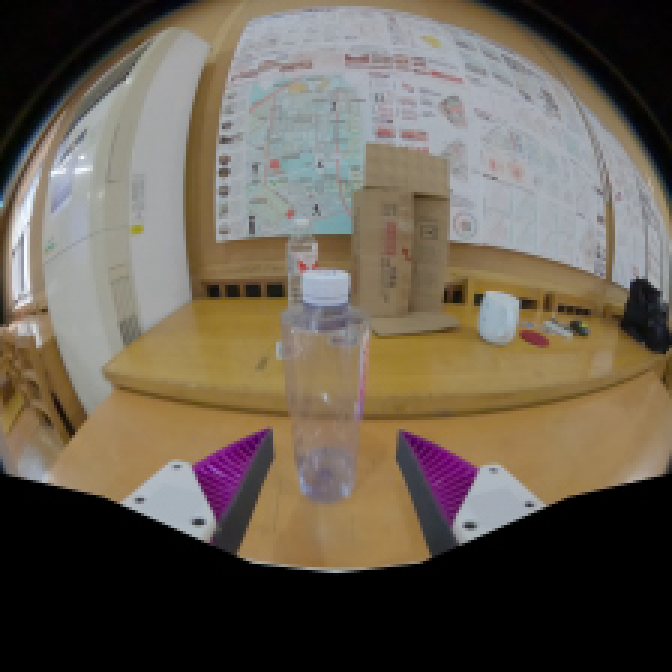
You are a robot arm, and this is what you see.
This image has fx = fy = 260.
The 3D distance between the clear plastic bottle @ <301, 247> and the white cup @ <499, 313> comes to 436 millimeters.
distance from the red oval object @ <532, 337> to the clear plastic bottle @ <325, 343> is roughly 609 millimeters
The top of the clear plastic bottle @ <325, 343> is 228 millimeters above the work surface.
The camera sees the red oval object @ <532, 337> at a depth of 519 millimeters.
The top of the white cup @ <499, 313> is 140 millimeters above the work surface.
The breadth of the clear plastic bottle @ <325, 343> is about 57 millimeters.
